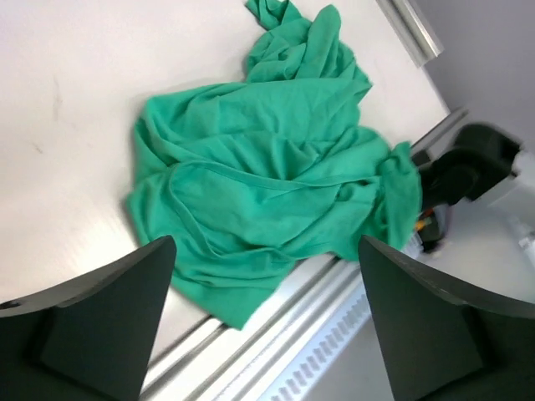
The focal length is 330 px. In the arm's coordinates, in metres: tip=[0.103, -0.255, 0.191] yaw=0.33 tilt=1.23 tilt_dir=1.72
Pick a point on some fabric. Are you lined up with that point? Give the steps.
Fabric: pixel (261, 173)
Where the gripper would land, going straight down: (182, 273)
Gap right in the picture: about 0.070 m
Gap up in the picture: about 0.105 m
Picture right, in the arm's axes = (cos(yaw), sin(yaw)) = (cos(0.33), sin(0.33)) = (0.946, 0.324)
Picture up, in the arm's axes = (-sin(yaw), cos(yaw)) = (-0.324, 0.946)
Move = gap right * picture right + gap up * picture up = 0.070 * (0.946, 0.324) + 0.105 * (-0.324, 0.946) = (0.032, 0.122) m
Goal = tip + move = (0.103, -0.255) + (0.032, 0.122) = (0.135, -0.133) m
Distance to move = sqrt(0.032^2 + 0.122^2) = 0.126 m
Lined up (within 0.02 m)? 0.126 >= 0.02, so no
